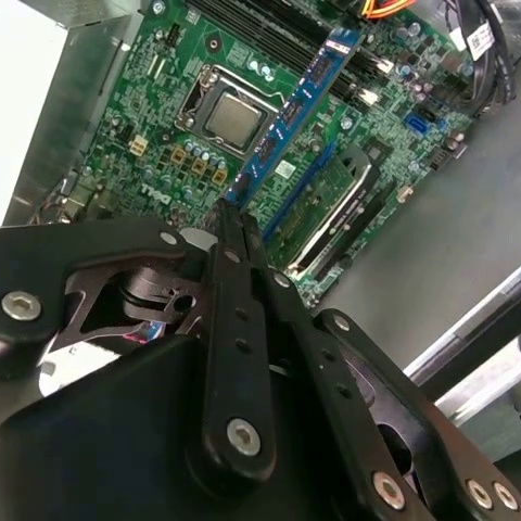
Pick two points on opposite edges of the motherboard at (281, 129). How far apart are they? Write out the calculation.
Real size ≈ 24.4 cm
Endpoints: (122, 68), (417, 181)
Apparent size = √((417 − 122)² + (181 − 68)²) = 316 px
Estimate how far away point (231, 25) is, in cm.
28.8
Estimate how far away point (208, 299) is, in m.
0.103
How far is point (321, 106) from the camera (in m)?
0.316
